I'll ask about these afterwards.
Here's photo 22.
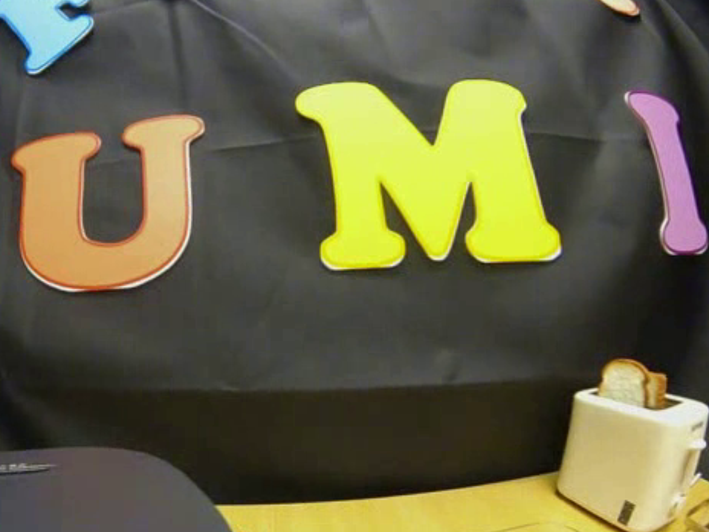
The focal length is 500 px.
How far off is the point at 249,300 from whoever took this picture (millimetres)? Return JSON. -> {"answer_mm": 612}
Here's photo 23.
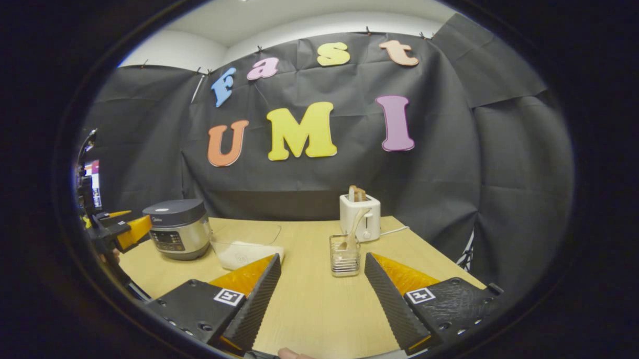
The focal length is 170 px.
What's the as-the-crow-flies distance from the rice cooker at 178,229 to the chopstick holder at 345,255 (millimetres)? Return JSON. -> {"answer_mm": 476}
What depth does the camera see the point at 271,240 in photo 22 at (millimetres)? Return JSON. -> {"answer_mm": 634}
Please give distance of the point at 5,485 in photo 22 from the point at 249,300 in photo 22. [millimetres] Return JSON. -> {"answer_mm": 433}
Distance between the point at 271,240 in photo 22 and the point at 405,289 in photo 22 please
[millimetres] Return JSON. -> {"answer_mm": 189}
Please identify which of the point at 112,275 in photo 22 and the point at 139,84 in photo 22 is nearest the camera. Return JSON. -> {"answer": "point at 112,275 in photo 22"}
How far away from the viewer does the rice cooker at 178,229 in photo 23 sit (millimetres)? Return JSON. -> {"answer_mm": 354}
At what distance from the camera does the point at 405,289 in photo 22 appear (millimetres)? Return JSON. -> {"answer_mm": 634}
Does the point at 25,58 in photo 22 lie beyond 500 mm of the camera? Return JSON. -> {"answer": true}
